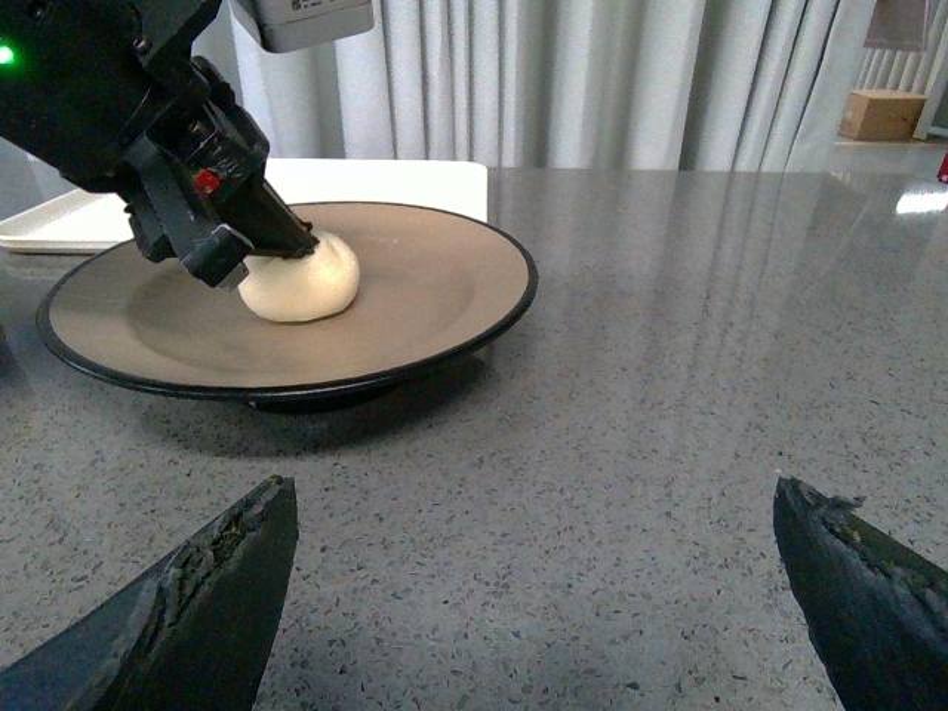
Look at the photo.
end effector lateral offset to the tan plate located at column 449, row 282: Left: 2.3 centimeters.
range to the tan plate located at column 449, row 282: 32.0 centimeters.
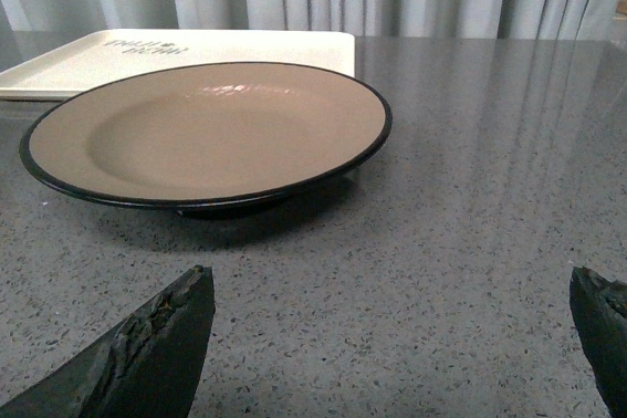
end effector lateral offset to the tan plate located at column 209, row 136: Left: 10.9 centimeters.
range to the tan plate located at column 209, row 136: 32.0 centimeters.
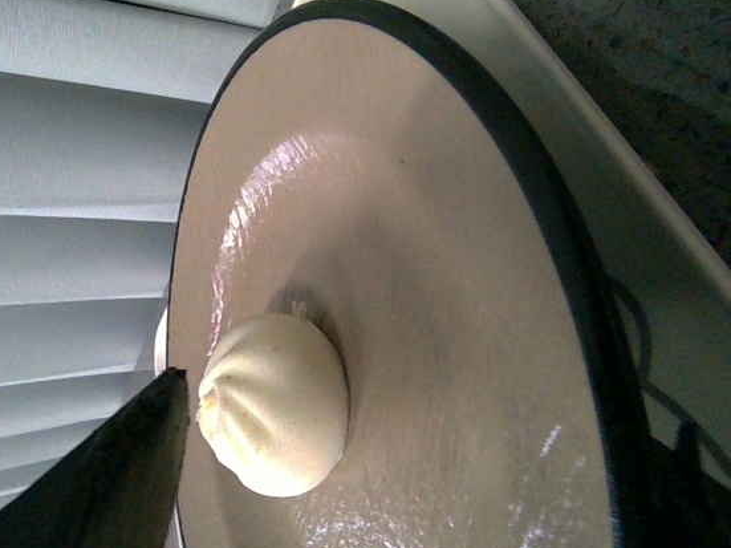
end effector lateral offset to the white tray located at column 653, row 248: Right: 5.9 centimeters.
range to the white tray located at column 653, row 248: 10.1 centimeters.
